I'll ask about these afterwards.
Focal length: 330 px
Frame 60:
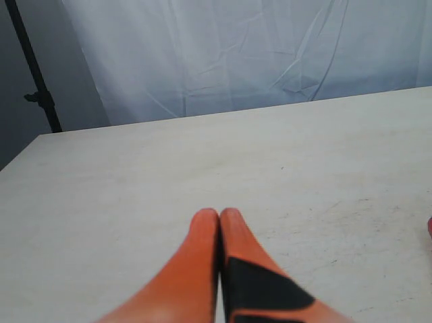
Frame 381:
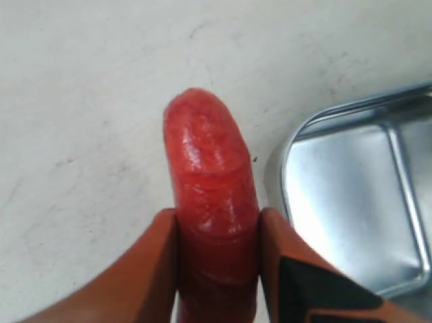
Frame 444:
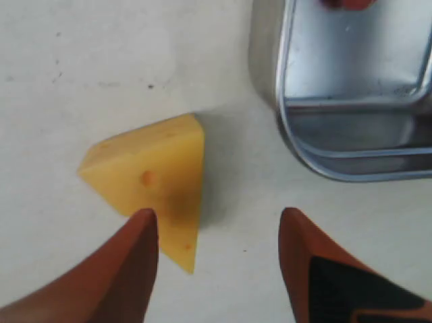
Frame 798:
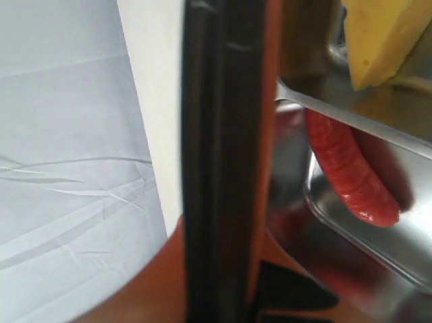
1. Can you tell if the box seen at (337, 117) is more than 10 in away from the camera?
No.
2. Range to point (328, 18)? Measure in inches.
About 8.3 in.
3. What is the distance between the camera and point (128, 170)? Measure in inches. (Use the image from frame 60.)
About 20.9 in.
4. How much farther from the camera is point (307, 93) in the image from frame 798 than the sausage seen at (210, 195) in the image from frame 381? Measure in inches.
3.5 in.
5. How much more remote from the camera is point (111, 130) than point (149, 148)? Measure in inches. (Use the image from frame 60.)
About 3.6 in.
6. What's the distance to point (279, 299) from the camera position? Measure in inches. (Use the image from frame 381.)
About 2.6 in.
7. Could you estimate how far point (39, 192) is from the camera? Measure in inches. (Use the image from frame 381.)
About 7.9 in.
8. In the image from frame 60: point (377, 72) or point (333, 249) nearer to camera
Point (333, 249).
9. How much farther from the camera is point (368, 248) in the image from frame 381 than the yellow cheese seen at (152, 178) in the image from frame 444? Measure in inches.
4.0 in.
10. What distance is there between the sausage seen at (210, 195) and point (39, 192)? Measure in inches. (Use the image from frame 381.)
About 5.7 in.
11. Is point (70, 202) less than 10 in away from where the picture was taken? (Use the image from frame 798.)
No.
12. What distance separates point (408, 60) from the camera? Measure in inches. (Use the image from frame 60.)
About 27.0 in.
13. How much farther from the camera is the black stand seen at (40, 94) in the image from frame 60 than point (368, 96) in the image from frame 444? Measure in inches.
21.0 in.
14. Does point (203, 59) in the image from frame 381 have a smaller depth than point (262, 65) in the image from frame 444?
No.
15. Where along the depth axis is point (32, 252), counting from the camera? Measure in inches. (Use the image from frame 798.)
About 22.9 in.
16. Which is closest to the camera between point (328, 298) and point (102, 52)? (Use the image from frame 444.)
Point (328, 298).
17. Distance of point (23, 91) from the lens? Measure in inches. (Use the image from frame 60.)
About 30.8 in.
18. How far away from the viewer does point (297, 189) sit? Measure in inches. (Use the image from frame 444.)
About 7.5 in.
